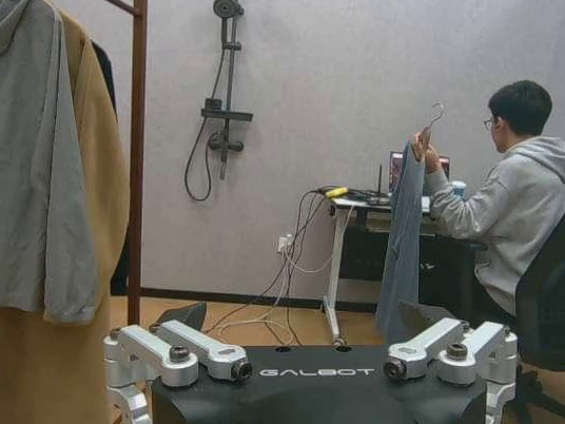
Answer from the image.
Let me know the depth of the spot at 169,98. I need it in meters. Use a full sentence.
The estimated depth of the spot at 169,98 from the camera is 2.29 m.
Work out how far the spot at 256,82 is from the camera's viewpoint. I need it in meters. Use a full sentence.
Looking through the camera, the spot at 256,82 is about 2.29 m away.
What's the depth of the spot at 323,84 in this frame in meters? Use a full sentence.
The distance between the lens and the spot at 323,84 is 2.31 m.
The spot at 70,411 or the spot at 330,93, farther from camera? Use a full sentence.
When the spot at 70,411 and the spot at 330,93 are compared by camera distance, the farther is the spot at 330,93.
i need the depth for the spot at 335,336
I need it in meters. Use a full sentence.
The depth of the spot at 335,336 is 2.14 m.
